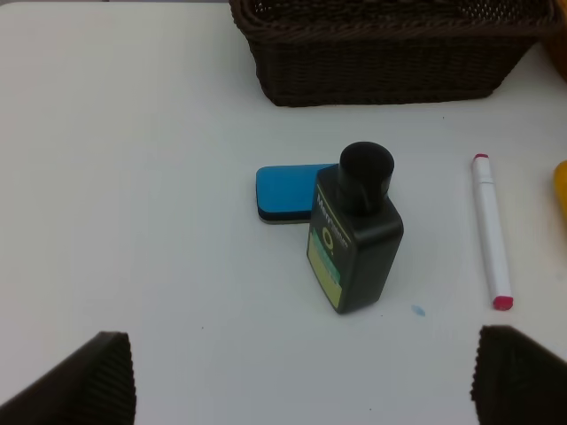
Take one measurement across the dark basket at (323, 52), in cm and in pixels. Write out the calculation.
Actual size ≈ 24.6 cm
Edges: (252, 53), (524, 53)
Apparent size = 524 − 252 = 272 px
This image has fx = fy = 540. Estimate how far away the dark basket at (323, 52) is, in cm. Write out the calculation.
Distance = focal length × actual size ÷ apparent size = 540 × 24.6 ÷ 272 = 48.8 cm
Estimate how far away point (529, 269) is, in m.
0.435
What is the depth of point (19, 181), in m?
0.454
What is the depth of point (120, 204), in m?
0.447
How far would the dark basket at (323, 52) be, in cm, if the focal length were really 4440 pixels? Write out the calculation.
Distance = focal length × actual size ÷ apparent size = 4440 × 24.6 ÷ 272 = 401.6 cm
